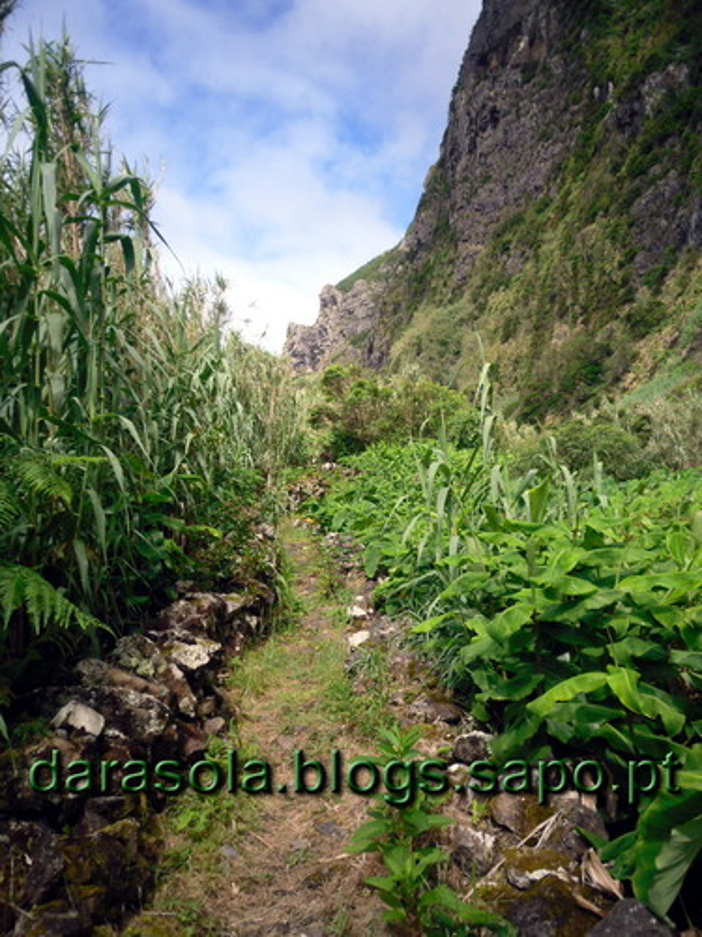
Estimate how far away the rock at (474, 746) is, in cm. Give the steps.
Opposite edges: (451, 749), (490, 749)
True size ≈ 19.2 cm
Apparent size = 490 − 451 = 39 px
Focal length ≈ 760 px
Depth = focal length × true size ÷ apparent size = 760 × 19.2 ÷ 39 = 374.2 cm
